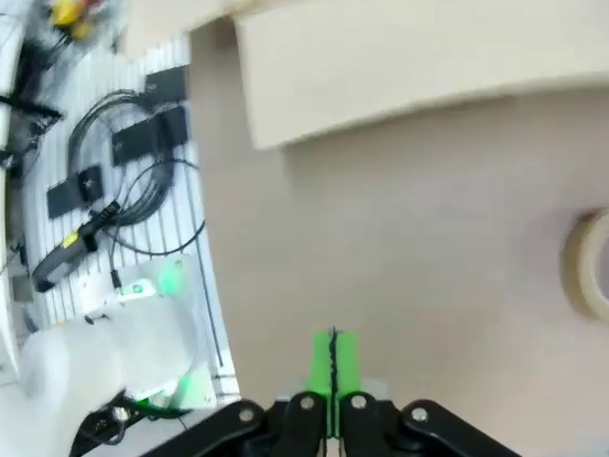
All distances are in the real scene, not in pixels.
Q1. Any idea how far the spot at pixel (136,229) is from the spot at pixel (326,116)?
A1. ~451 mm

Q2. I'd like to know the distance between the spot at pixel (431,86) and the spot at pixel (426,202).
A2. ~130 mm

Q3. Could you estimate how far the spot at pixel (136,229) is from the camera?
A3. ~606 mm

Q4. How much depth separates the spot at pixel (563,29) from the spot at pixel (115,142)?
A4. ~378 mm

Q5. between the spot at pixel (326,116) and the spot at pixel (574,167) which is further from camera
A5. the spot at pixel (574,167)

